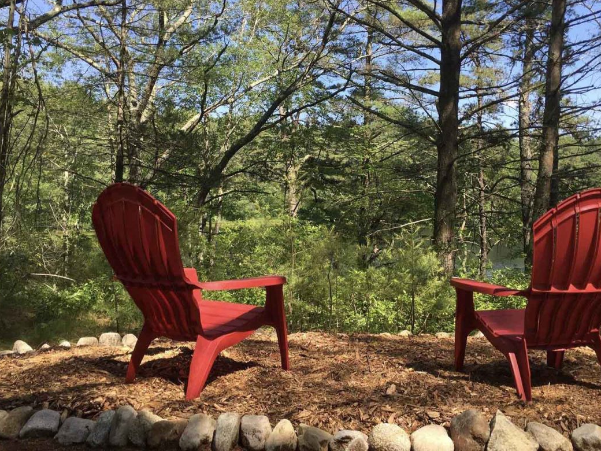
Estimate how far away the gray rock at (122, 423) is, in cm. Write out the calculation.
Endpoints: (128, 405), (116, 446)
Physical span ≈ 19.6 cm
Span in the image = √((128 - 116)² + (446 - 405)²) = 43 px
Focal length ≈ 440 px
Distance from the camera = focal length × physical span / span in the image = 440 × 19.6 / 43 = 200.6 cm
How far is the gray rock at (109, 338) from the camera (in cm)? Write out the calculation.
Endpoints: (98, 339), (121, 339)
Physical span ≈ 18.6 cm
Span in the image = 121 - 98 = 23 px
Distance from the camera = focal length × physical span / span in the image = 440 × 18.6 / 23 = 355.8 cm
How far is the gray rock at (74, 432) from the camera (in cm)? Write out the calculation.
Endpoints: (54, 439), (94, 422)
Physical span ≈ 19.6 cm
Span in the image = √((94 - 54)² + (439 - 422)²) = 43 px
Distance from the camera = focal length × physical span / span in the image = 440 × 19.6 / 43 = 200.6 cm
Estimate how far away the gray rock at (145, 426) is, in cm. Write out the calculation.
Endpoints: (151, 412), (131, 443)
Physical span ≈ 16.5 cm
Span in the image = √((151 - 131)² + (443 - 412)²) = 37 px
Distance from the camera = focal length × physical span / span in the image = 440 × 16.5 / 37 = 196.2 cm
